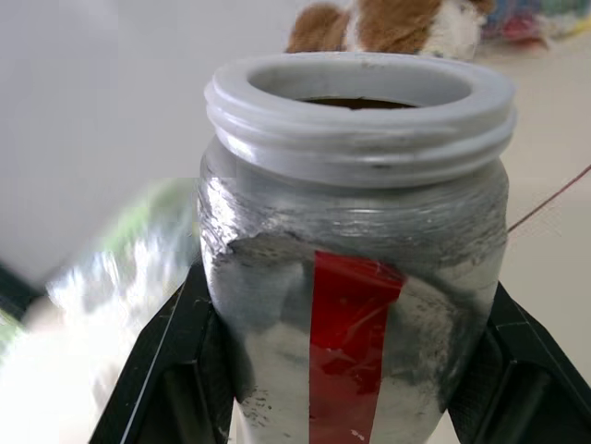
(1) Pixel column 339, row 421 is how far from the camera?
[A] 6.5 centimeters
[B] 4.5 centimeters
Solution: A
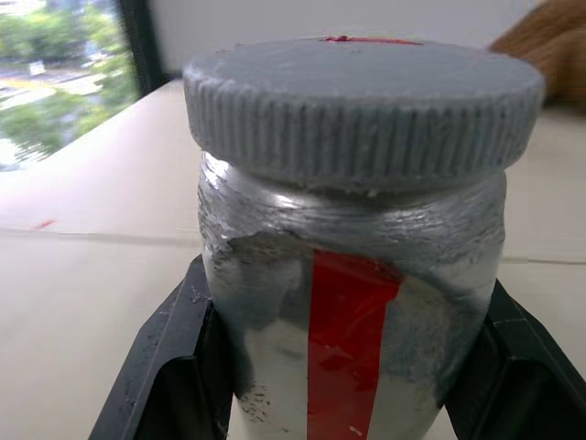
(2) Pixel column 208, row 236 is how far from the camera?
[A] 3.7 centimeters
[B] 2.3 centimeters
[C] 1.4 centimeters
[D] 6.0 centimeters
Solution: D
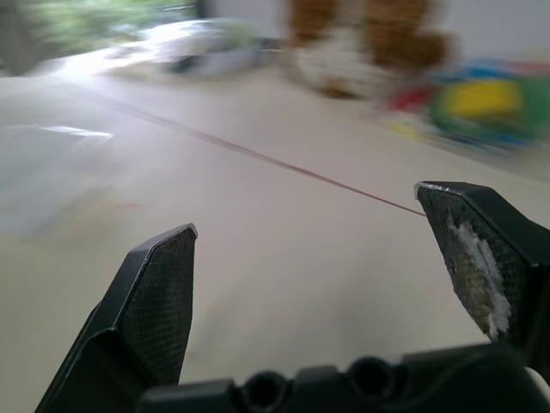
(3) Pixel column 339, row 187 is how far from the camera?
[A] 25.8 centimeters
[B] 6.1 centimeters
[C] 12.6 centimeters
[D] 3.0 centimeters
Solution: A
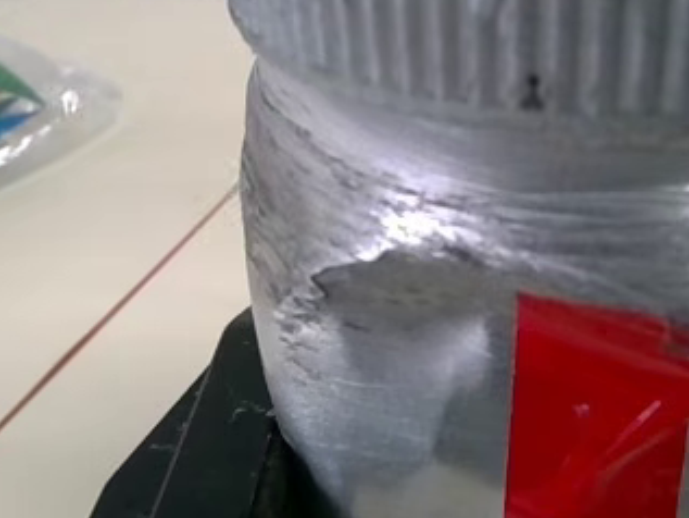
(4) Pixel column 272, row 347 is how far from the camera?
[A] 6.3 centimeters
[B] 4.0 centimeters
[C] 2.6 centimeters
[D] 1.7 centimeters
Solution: A
